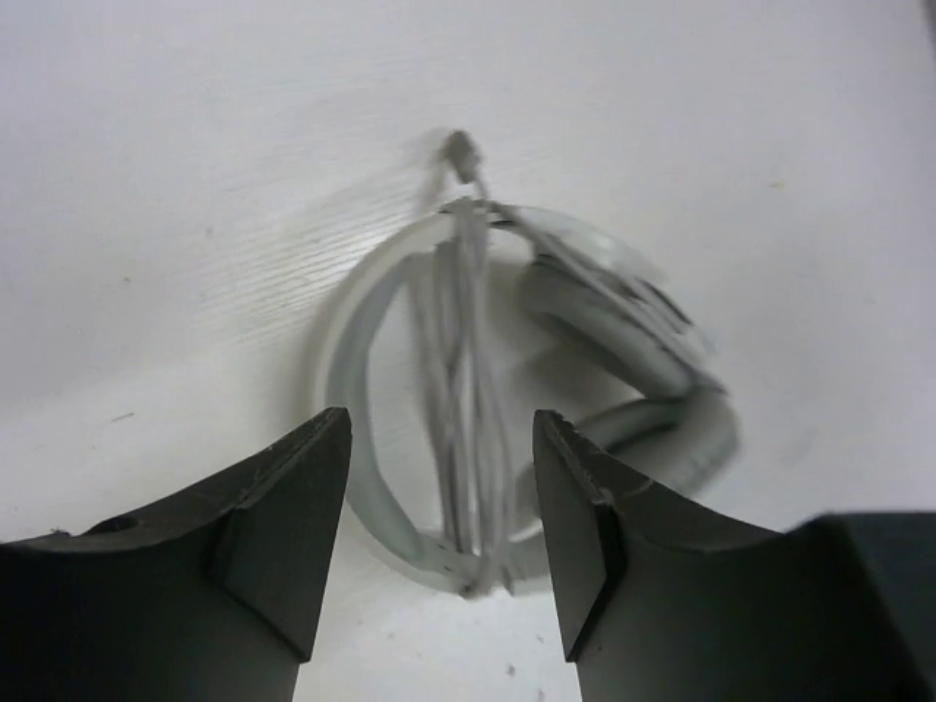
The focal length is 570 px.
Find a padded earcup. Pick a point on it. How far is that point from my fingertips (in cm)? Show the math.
Where the fingertips would meet: pixel (449, 421), depth ≈ 14.9 cm
Padded earcup: pixel (571, 307), depth ≈ 27.8 cm
Forward = object depth - fingertip depth = 27.8 - 14.9 = 12.9 cm
Right of the fingertips ≈ 5.4 cm
Down from the fingertips ≈ -4.1 cm
Distance = √(forward² + right² + down²) = √(12.9² + 5.4² + (-4.1)²) = 14.6 cm
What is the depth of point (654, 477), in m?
0.265
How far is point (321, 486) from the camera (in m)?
0.119
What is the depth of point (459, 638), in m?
0.322
